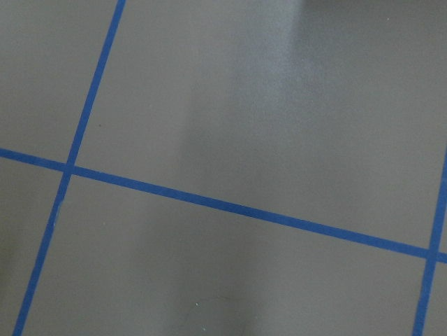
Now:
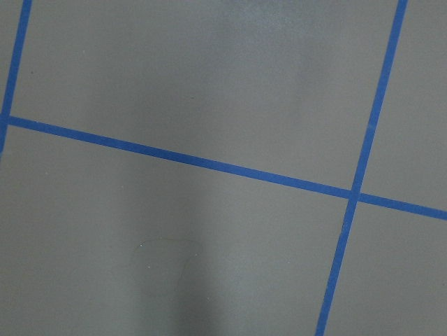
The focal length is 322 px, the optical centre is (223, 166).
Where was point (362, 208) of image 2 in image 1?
[442, 270]
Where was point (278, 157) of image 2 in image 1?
[345, 211]
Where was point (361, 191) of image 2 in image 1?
[440, 250]
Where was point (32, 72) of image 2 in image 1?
[100, 125]
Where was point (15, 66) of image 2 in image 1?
[85, 119]
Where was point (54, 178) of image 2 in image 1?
[112, 229]
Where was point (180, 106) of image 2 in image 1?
[242, 157]
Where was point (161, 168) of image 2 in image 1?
[222, 220]
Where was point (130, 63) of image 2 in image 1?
[195, 116]
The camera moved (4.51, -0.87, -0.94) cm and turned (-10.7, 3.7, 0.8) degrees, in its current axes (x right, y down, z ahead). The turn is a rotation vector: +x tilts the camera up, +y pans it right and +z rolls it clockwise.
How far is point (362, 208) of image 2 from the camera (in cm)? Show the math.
Same point in image 1: (442, 270)
Lens distortion: small
With the camera's turn undone = (442, 270) rotated by (10.7, -3.7, -0.8) degrees = (406, 201)
Disparity in x = 406 − 362 = 44 px
Pixels from centre = 406 − 223 = 183 px
Depth = (focal length × move right − pixels from centre × move ahead) ÷ disparity = (322 × 4.51 − 183 × (-0.94)) ÷ 44 = (1452.22 − (-172.02)) ÷ 44 = 1624.24 ÷ 44 = 36.9 cm
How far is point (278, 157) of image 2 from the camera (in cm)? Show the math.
Same point in image 1: (345, 211)
Lens distortion: small
With the camera's turn undone = (345, 211) rotated by (10.7, -3.7, -0.8) degrees = (321, 149)
Disparity in x = 321 − 278 = 43 px
Pixels from centre = 321 − 223 = 98 px
Depth = (focal length × move right − pixels from centre × move ahead) ÷ disparity = (322 × 4.51 − 98 × (-0.94)) ÷ 43 = (1452.22 − (-92.12)) ÷ 43 = 1544.34 ÷ 43 = 35.9 cm
